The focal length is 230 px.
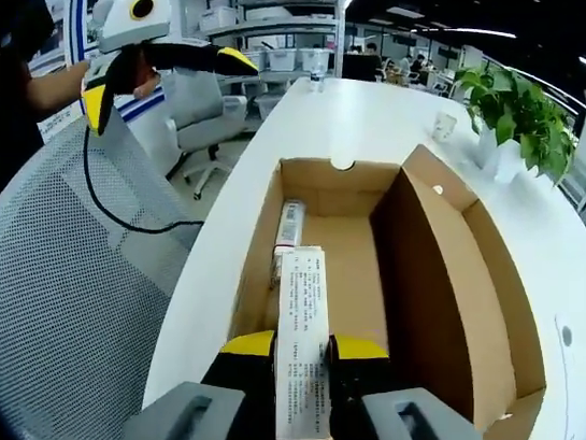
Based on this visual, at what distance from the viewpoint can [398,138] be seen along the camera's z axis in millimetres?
538

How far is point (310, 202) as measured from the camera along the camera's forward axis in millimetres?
308

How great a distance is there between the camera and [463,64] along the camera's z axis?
141.78 inches

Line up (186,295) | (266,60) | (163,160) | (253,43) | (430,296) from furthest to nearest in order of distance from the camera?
1. (253,43)
2. (266,60)
3. (163,160)
4. (186,295)
5. (430,296)

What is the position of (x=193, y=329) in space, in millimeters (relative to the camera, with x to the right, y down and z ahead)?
(-108, 116, 206)

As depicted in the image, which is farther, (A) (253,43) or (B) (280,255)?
(A) (253,43)

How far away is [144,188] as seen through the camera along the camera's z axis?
0.795 ft

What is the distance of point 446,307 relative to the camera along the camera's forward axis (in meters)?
0.134

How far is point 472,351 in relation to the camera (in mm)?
98

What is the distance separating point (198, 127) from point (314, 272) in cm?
177.8

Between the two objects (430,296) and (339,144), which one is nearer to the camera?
(430,296)

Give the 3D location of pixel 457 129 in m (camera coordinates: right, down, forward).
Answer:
(0.640, -0.365, 0.671)

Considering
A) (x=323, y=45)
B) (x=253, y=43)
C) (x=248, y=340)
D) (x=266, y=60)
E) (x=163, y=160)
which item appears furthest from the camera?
(x=323, y=45)

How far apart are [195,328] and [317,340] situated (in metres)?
0.166

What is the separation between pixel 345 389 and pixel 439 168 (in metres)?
0.290

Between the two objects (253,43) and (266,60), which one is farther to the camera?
(253,43)

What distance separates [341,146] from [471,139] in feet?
1.901

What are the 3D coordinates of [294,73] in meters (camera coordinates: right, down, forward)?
(-0.006, -1.386, 1.830)

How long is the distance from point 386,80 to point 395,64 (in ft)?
2.242

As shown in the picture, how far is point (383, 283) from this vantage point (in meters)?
0.236

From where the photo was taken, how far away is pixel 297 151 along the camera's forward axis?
47.1cm

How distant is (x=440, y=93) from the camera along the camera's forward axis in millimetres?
3799

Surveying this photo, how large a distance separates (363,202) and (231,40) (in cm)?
333.3
